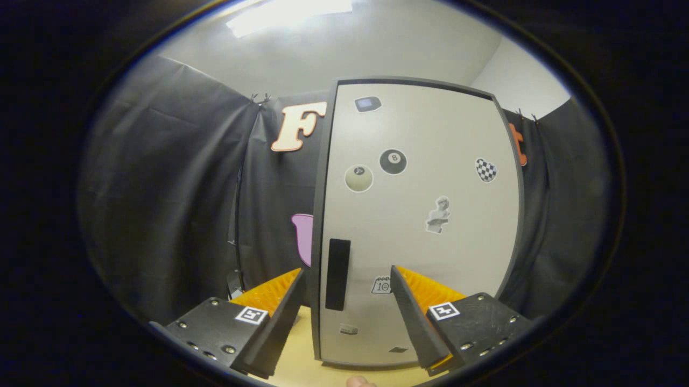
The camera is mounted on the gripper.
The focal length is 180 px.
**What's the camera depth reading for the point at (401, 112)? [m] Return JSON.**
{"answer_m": 0.270}

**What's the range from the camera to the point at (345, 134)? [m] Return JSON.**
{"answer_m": 0.275}

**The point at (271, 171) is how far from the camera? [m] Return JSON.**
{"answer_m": 0.818}

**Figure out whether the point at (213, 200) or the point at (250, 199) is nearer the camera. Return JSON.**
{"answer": "point at (213, 200)"}

